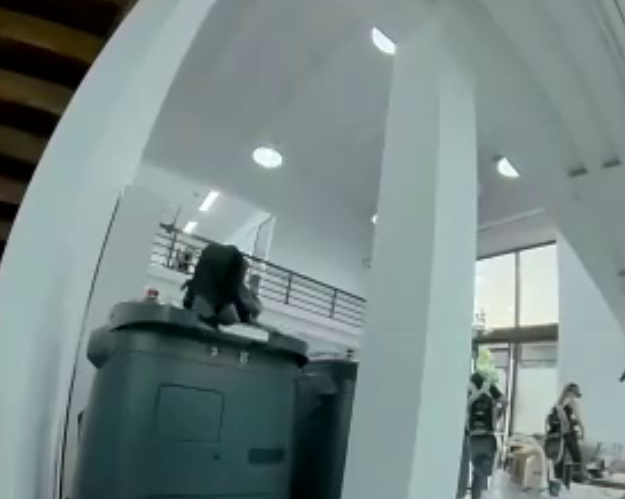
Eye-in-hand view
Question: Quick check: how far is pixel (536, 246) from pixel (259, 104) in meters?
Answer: 5.61 meters

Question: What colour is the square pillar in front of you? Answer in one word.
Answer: White

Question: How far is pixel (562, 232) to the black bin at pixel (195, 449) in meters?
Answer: 2.94 meters

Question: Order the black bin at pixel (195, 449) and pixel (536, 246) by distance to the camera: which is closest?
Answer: The black bin at pixel (195, 449)

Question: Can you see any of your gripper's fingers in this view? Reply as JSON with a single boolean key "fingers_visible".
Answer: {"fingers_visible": false}

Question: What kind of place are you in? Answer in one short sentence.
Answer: I'm inside a building with a high ceiling, round ceiling lights and an upper level behind a railing.

